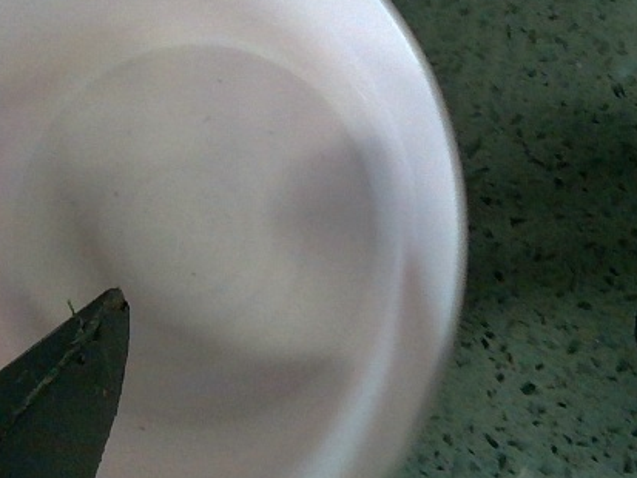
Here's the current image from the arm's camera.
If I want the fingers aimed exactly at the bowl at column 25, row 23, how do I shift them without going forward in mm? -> The move is 70 millimetres left and 33 millimetres up.
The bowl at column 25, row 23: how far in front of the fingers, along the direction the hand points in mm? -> Close to 46 millimetres.
